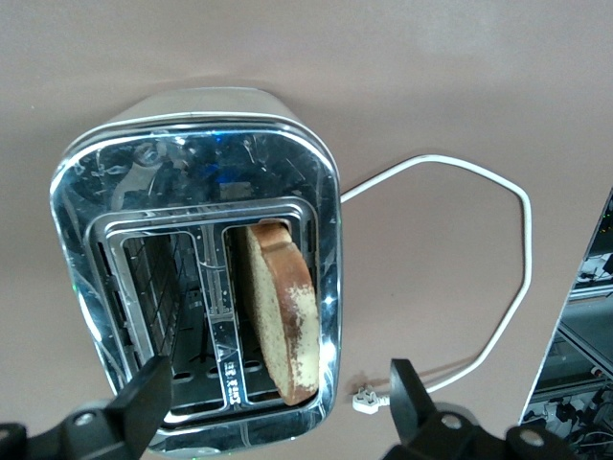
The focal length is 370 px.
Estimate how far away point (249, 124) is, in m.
0.18
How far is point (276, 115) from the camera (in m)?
0.19
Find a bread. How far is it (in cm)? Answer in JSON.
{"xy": [280, 296], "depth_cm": 18.1}
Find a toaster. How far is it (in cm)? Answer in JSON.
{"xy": [156, 189], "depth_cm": 18.2}
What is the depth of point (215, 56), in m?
0.32
